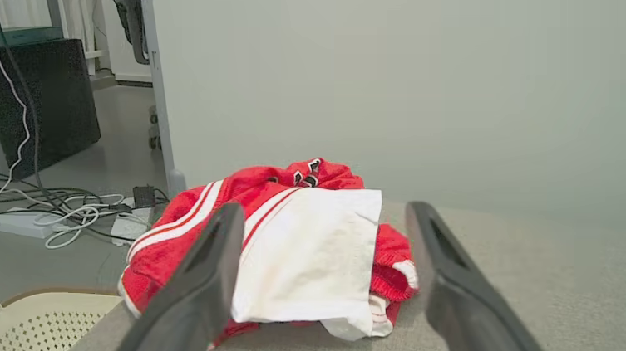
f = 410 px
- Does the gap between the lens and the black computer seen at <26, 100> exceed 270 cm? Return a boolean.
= false
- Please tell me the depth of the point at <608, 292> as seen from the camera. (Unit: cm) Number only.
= 32.7
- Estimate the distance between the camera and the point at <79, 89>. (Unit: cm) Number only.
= 178.7
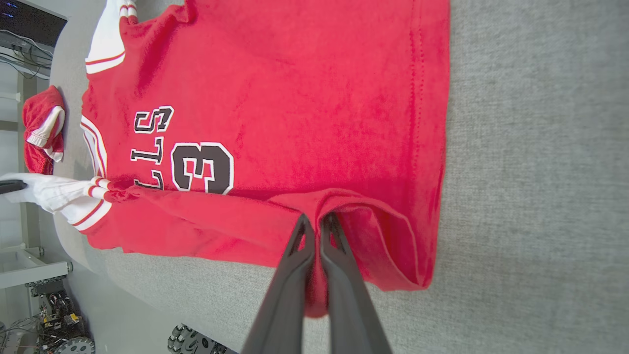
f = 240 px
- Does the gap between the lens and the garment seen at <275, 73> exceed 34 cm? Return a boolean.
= false
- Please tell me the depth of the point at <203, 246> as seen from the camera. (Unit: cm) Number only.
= 19.6
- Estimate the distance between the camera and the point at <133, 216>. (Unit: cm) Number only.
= 23.6
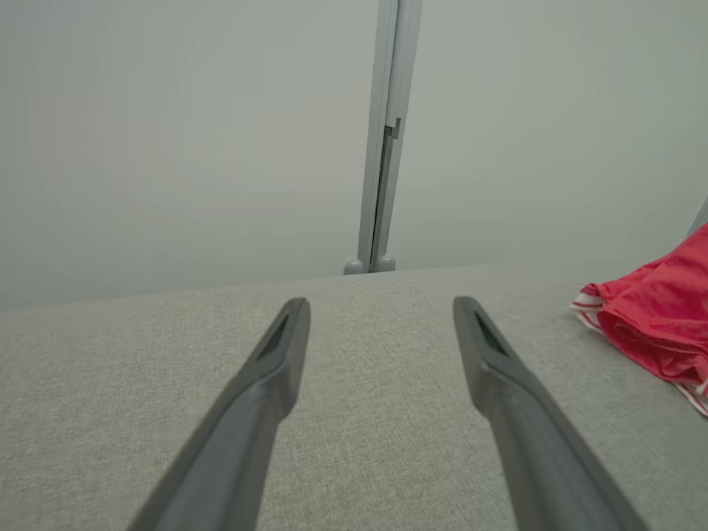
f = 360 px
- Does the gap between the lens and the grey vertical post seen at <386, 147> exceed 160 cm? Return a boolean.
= false
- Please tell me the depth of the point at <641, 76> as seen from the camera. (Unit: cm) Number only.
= 71.2
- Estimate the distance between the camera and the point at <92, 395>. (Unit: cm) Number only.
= 23.4
